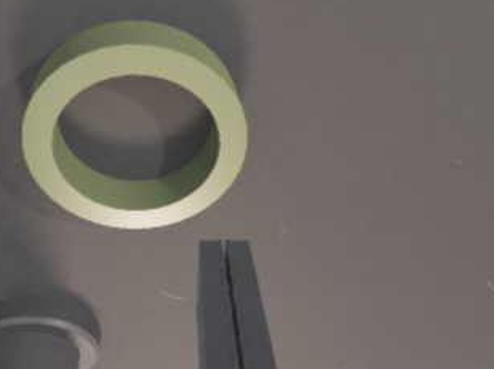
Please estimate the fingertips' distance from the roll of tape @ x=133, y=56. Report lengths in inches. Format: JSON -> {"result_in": 4.2}
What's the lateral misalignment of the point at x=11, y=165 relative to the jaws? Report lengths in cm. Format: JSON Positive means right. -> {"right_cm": -9.7}
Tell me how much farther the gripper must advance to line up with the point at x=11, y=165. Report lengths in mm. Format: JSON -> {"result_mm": 132}
